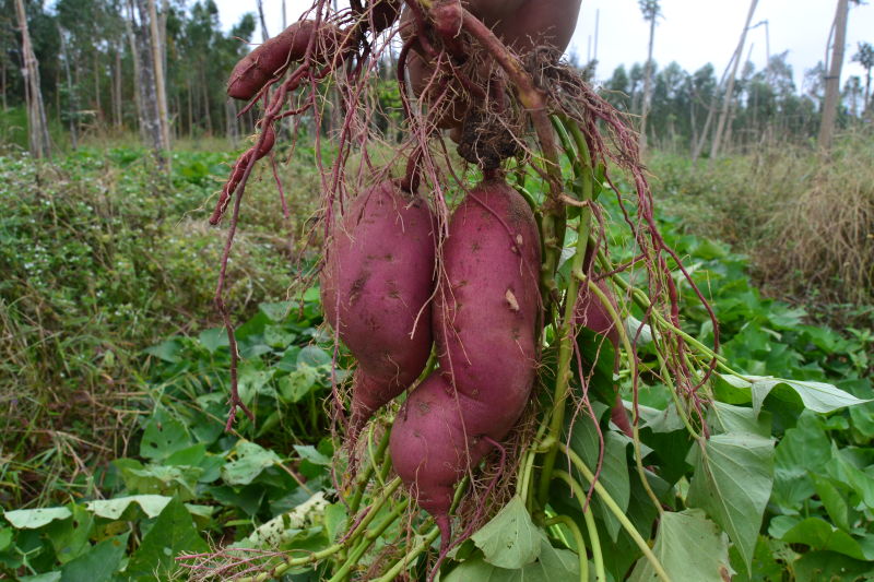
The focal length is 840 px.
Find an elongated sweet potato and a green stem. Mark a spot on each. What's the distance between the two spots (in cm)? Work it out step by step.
Elongated sweet potato: at (475, 346), depth ≈ 51.6 cm
Green stem: at (567, 333), depth ≈ 52.4 cm
Gap in the image plane ≈ 5.8 cm
Depth gap = 52.4 − 51.6 = 0.8 cm
Total distance = √(gap in the image plane² + depth gap²) = √(5.8² + 0.8²) = 5.9 cm
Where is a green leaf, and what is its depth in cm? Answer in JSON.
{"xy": [734, 485], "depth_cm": 53.0}
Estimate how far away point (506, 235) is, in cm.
52.6
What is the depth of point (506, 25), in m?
0.549
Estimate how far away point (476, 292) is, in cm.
51.8
